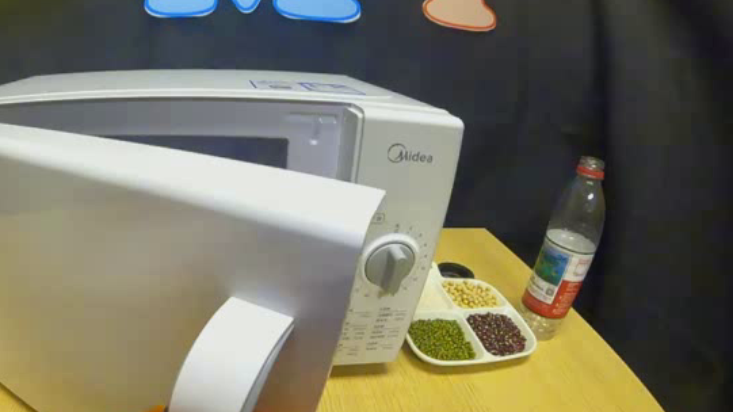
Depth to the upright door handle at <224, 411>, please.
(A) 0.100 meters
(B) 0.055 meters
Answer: (A)
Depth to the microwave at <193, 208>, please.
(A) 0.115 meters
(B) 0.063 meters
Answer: (A)
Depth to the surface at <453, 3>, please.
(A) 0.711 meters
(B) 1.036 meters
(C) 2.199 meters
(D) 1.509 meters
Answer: (A)
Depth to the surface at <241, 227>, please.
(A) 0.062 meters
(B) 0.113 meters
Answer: (B)
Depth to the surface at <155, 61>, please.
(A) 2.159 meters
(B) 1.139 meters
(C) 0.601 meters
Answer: (C)
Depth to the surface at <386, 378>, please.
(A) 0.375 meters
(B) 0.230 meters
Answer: (A)
